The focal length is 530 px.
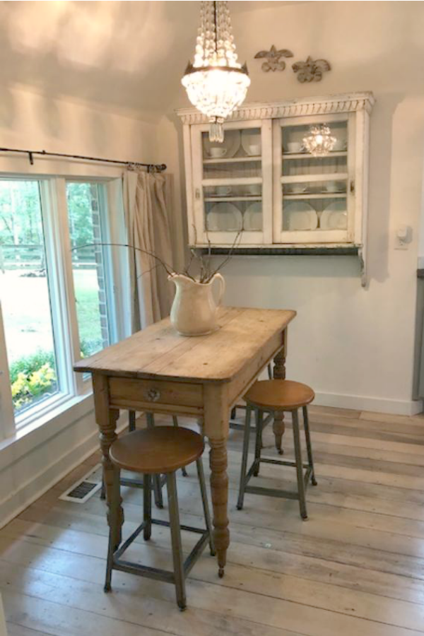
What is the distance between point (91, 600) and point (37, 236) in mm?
1903

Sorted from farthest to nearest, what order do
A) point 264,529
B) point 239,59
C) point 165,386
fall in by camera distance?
point 239,59
point 264,529
point 165,386

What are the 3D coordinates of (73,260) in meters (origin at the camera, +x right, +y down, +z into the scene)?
(-0.85, -0.35, 3.27)

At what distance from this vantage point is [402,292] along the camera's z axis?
3.58m

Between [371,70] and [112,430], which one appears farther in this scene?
[371,70]

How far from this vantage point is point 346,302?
373 centimetres

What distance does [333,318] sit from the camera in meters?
3.79

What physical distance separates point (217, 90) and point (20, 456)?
1.98 m

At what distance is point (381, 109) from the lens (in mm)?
3371

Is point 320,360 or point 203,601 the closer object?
point 203,601

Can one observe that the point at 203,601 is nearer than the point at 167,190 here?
Yes

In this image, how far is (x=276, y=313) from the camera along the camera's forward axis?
2887mm

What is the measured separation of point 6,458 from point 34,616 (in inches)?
32.0

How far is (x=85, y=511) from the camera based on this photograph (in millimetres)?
2689

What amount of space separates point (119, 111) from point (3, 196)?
1.10m

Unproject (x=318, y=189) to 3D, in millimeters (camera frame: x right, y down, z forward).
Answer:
(693, -835, 3469)

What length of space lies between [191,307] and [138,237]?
1303 millimetres

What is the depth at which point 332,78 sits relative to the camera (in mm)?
3422

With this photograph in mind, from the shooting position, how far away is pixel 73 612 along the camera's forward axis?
203cm

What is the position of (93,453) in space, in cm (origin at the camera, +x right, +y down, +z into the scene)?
(-74, 84, 331)

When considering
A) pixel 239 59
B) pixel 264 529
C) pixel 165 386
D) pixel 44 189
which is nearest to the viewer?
pixel 165 386

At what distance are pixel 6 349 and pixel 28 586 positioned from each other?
1096 millimetres

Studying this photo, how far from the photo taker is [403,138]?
337 cm
